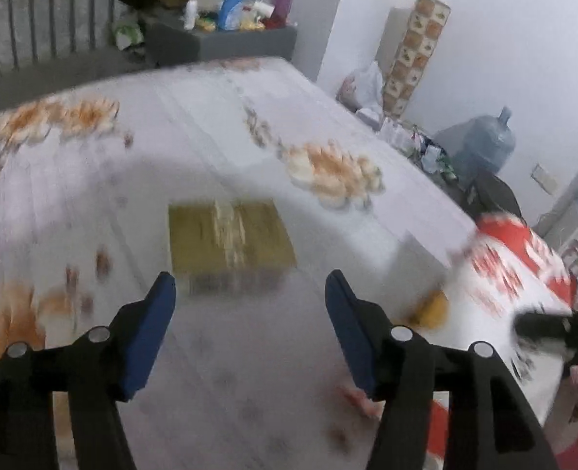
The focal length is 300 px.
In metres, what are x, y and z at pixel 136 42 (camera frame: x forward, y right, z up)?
(1.508, -1.003, 1.288)

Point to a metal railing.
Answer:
(7, 35)

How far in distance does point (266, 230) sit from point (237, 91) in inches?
10.06

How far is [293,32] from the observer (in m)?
1.086

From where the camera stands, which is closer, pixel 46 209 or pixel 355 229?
pixel 46 209

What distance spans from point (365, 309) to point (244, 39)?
1.106 m

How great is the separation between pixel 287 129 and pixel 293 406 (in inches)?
11.06

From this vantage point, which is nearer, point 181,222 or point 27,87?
point 181,222

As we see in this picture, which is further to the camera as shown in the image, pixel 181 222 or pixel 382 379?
pixel 181 222

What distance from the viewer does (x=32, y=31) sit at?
3.420 feet

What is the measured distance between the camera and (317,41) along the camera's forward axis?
1172 mm

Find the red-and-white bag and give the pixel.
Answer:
(507,277)

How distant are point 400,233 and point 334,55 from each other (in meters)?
1.308

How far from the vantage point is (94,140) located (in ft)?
0.768

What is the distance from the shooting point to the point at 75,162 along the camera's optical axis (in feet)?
0.696

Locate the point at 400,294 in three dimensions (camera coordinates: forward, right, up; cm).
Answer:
(22.1, 8.8, -4.8)

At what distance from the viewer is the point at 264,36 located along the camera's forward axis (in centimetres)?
97.3

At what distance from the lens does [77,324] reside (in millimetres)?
139

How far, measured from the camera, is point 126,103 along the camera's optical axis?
280mm
